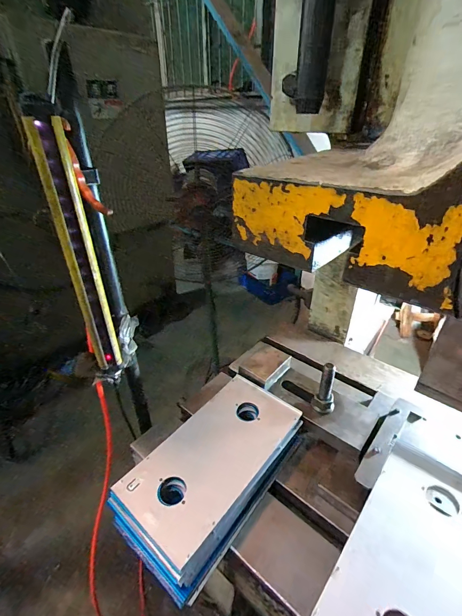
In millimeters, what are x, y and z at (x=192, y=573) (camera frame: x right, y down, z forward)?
(-47, 330, 389)

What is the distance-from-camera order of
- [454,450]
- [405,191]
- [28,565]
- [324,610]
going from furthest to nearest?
[28,565]
[454,450]
[324,610]
[405,191]

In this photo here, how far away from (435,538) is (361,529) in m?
0.089

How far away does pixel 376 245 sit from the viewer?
19.3 centimetres

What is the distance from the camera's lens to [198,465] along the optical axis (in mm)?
468

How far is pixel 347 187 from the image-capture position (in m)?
0.191

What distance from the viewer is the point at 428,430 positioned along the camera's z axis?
0.516 meters

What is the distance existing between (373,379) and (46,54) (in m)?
0.771

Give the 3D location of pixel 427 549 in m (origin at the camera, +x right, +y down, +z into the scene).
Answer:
(0.239, 0.294, 0.380)

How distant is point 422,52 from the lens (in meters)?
0.192

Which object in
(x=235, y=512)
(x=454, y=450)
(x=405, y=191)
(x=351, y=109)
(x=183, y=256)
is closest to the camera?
(x=405, y=191)

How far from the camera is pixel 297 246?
0.231 meters

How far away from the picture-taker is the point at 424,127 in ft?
0.655

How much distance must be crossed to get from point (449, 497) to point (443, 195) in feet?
1.489

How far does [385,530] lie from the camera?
39.6 centimetres

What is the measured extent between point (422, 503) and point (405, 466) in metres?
0.049

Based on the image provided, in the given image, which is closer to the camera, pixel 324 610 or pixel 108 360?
pixel 324 610

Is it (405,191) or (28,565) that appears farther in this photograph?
(28,565)

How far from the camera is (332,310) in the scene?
0.782 m

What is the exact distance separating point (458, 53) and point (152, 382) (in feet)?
2.241

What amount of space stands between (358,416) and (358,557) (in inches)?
8.40

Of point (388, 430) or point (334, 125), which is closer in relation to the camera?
point (334, 125)

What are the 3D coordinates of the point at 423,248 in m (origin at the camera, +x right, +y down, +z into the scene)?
(0.109, -0.034, 0.177)
